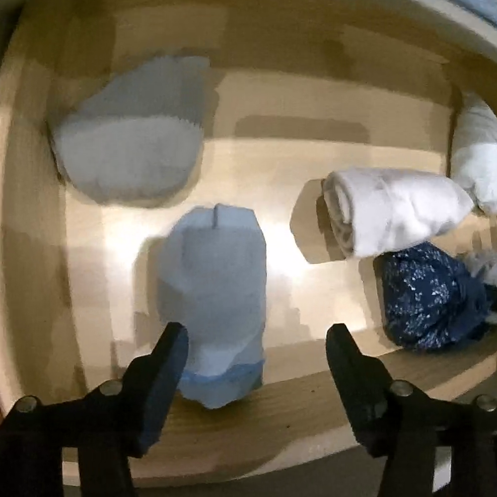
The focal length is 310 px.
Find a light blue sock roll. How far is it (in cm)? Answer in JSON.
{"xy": [216, 291], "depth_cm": 13.9}
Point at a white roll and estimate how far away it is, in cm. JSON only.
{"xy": [394, 211], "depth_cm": 15.2}
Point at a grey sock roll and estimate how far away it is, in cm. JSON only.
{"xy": [131, 142], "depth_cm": 13.6}
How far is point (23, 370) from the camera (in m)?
0.089
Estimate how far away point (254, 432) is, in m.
0.122
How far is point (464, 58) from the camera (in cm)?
23.3
